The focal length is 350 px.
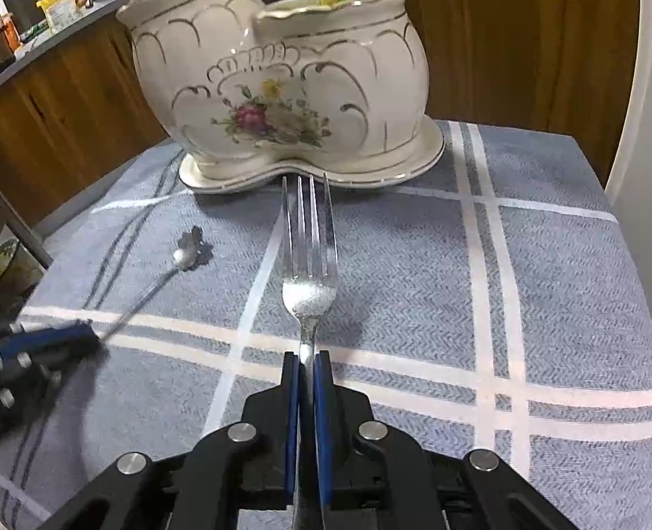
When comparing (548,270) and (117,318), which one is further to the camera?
(117,318)

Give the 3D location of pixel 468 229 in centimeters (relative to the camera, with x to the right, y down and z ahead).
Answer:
(7.8, -2.0, 18.1)

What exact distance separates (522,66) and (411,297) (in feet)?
1.15

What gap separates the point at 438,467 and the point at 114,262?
0.784 ft

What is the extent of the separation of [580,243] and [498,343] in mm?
85

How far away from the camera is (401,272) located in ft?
0.56

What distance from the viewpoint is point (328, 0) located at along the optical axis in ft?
0.40

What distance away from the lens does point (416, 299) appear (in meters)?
0.16

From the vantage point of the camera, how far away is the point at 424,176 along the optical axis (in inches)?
8.54

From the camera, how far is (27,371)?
121 millimetres

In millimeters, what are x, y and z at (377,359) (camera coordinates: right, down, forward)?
(22, 40, 144)

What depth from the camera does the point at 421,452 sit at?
6.8cm

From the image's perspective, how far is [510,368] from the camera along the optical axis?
12.8cm

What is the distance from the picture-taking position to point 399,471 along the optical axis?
63 millimetres

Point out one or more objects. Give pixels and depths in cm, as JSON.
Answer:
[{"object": "grey-blue checked cloth", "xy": [564, 303], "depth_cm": 14.0}, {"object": "silver fork", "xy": [310, 269], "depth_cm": 16.1}, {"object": "spoon", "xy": [192, 255], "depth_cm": 20.5}, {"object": "cream two-pot ceramic utensil holder", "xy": [283, 92], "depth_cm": 16.1}, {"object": "wooden kitchen counter", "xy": [38, 92], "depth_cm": 91.7}]

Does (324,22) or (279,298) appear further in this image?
(279,298)

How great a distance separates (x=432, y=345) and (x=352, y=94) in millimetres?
118
